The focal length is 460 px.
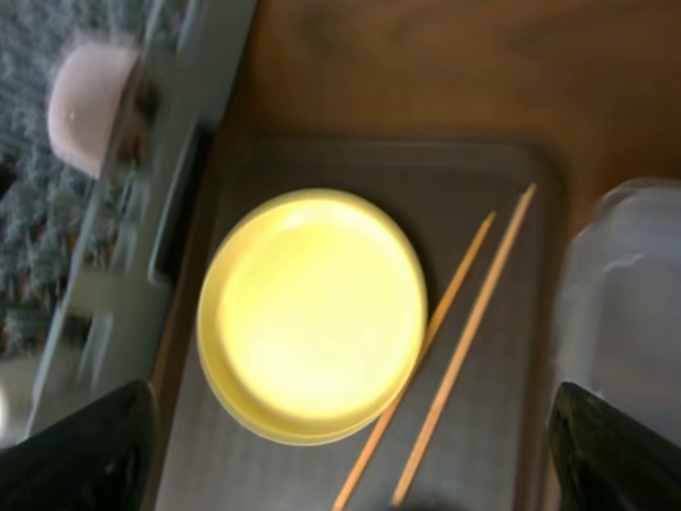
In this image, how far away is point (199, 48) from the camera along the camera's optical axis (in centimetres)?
40.5

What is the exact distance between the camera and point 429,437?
0.32 metres

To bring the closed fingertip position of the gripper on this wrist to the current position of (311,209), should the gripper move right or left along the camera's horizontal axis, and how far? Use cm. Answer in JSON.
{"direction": "left", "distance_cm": 2.5}

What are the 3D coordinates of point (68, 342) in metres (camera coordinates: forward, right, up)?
(0.339, -0.199, -0.064)

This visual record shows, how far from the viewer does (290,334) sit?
370mm

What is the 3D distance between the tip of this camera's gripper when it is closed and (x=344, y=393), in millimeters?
260

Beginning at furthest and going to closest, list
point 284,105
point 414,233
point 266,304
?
point 284,105, point 266,304, point 414,233

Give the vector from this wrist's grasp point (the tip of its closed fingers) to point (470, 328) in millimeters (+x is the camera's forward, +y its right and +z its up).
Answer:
(230, 91, -17)

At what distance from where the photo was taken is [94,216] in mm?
339

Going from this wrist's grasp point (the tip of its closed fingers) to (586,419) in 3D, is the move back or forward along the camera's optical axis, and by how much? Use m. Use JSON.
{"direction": "back", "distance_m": 0.018}

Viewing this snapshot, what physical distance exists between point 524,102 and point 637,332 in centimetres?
18.4

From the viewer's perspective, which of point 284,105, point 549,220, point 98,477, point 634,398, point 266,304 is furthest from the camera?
point 284,105

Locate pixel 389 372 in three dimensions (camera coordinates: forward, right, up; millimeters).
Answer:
(336, 36, -85)

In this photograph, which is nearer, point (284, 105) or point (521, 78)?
point (521, 78)

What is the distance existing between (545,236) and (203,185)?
0.30 metres

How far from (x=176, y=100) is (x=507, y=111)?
0.27 metres

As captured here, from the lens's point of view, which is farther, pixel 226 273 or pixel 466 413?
pixel 226 273

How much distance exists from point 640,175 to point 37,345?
52.8cm

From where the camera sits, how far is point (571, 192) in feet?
1.07

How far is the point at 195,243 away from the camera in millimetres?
420

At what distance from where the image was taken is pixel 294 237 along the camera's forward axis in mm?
385

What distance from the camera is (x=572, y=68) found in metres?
0.34

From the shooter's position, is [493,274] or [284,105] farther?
[284,105]

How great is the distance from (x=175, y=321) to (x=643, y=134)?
398mm

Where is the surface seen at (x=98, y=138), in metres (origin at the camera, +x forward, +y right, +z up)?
(0.345, -0.181, 0.088)

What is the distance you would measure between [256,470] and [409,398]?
0.442 ft

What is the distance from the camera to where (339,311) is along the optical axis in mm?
360
